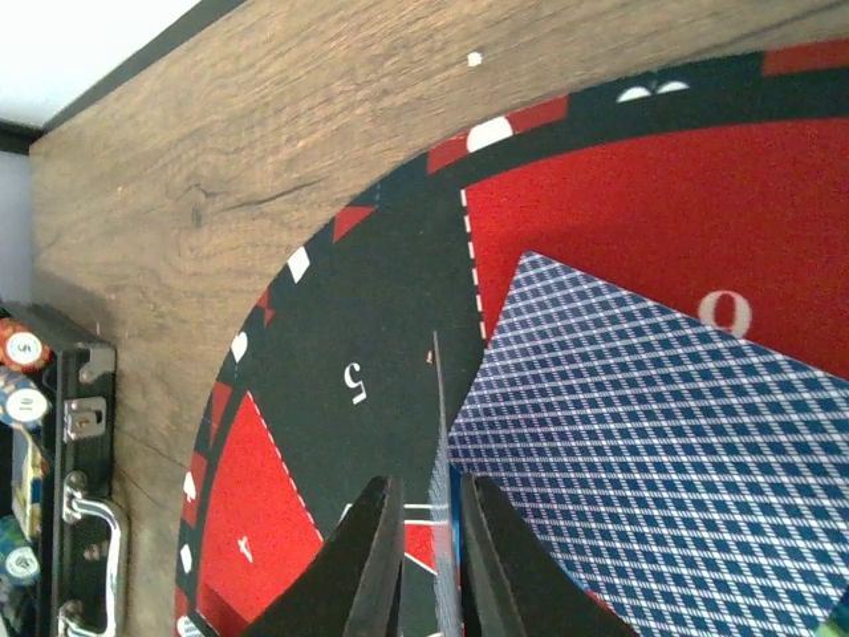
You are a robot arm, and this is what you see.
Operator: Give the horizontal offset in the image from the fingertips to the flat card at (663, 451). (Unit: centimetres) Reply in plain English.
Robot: The side-to-side move that centers the gripper on the flat card at (663, 451) is 4.7 centimetres to the right.
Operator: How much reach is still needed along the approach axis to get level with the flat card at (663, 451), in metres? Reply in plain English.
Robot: In the pointing direction, the distance still to close between the jaws and the flat card at (663, 451) is 0.011 metres.
